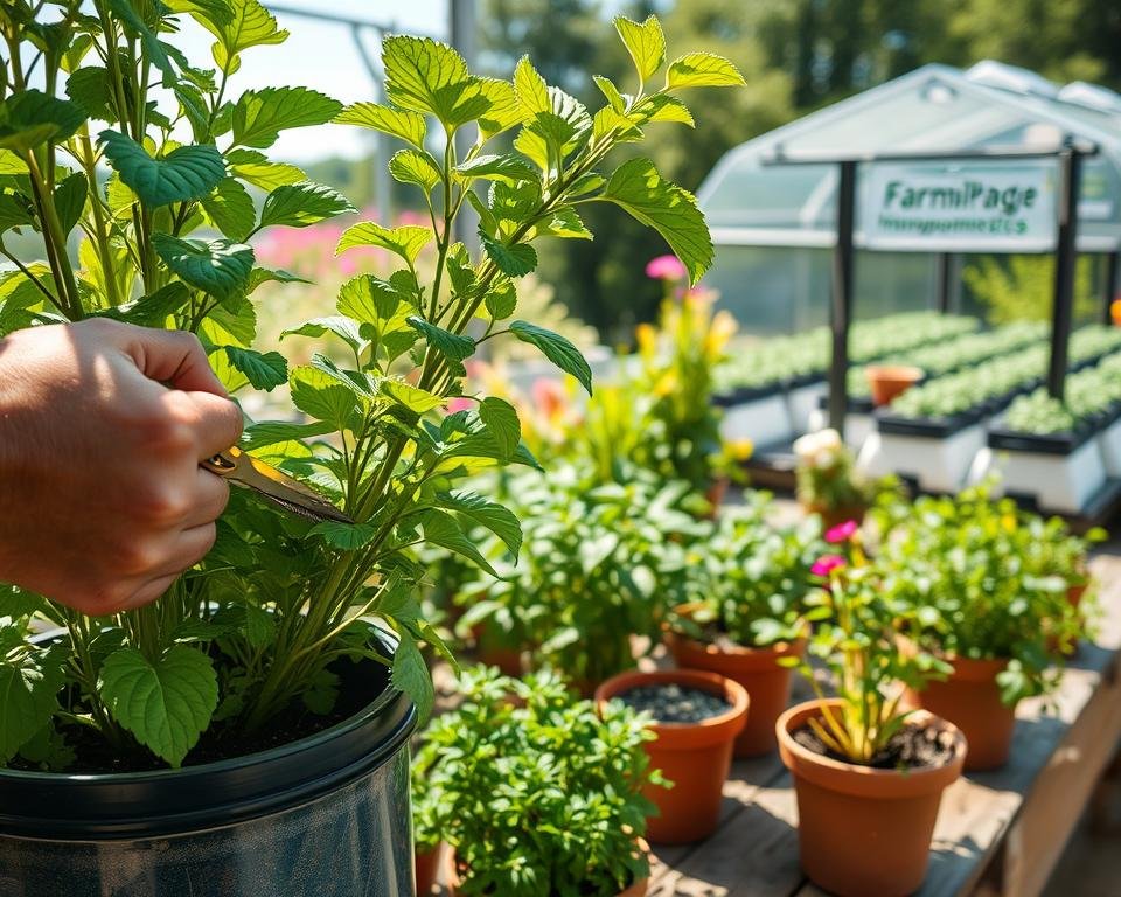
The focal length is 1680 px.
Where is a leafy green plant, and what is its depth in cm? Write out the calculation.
Pixel: (860, 655)
Opposite edges: (848, 527), (871, 763)
Size in pixels = √((871 − 848)² + (763 − 527)²) = 237 px
Physical size ≈ 20.3 cm
Distance from the camera = focal length × physical size ÷ size in pixels = 1680 × 20.3 ÷ 237 = 143.9 cm
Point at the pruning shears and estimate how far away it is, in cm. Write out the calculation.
Pixel: (272, 485)
Opposite edges: (207, 458), (353, 522)
Size in pixels = √((353 − 207)² + (522 − 458)²) = 159 px
Physical size ≈ 9.1 cm
Distance from the camera = focal length × physical size ÷ size in pixels = 1680 × 9.1 ÷ 159 = 96.2 cm
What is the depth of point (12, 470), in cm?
87.8
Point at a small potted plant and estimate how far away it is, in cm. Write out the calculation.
Pixel: (980, 612)
Opposite edges: (952, 498), (1005, 759)
Size in pixels = √((1005 − 952)² + (759 − 498)²) = 266 px
Physical size ≈ 25.0 cm
Distance from the camera = focal length × physical size ÷ size in pixels = 1680 × 25.0 ÷ 266 = 157.9 cm
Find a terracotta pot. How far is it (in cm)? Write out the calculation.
Pixel: (687, 753)
Opposite edges: (682, 669), (691, 840)
Size in pixels = √((691 − 682)² + (840 − 669)²) = 171 px
Physical size ≈ 14.6 cm
Distance from the camera = focal length × physical size ÷ size in pixels = 1680 × 14.6 ÷ 171 = 143.4 cm
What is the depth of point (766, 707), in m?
1.61
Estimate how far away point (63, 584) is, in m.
0.90
